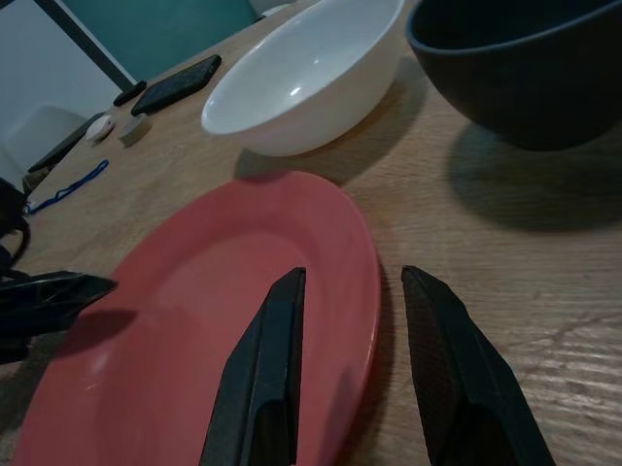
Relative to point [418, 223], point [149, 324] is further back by six centimetres.
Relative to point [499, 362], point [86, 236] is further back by thirty-six centimetres.
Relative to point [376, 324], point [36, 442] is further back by eight centimetres.
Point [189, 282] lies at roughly twenty-five centimetres from the camera.
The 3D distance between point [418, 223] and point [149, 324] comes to seventeen centimetres.
